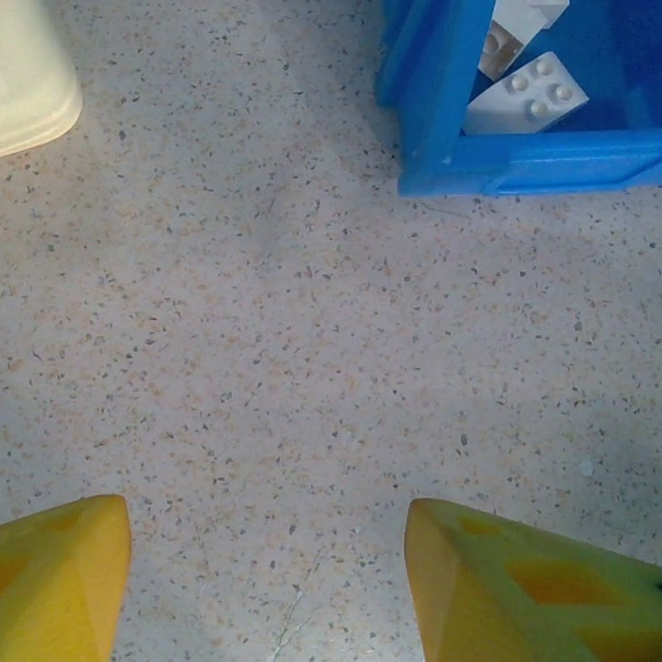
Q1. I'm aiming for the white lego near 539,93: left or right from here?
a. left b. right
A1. b

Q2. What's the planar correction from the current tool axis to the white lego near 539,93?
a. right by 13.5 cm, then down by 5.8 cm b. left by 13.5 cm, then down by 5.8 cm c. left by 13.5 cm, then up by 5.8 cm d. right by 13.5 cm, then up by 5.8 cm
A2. d

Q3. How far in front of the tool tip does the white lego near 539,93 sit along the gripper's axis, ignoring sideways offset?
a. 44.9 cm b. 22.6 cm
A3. b

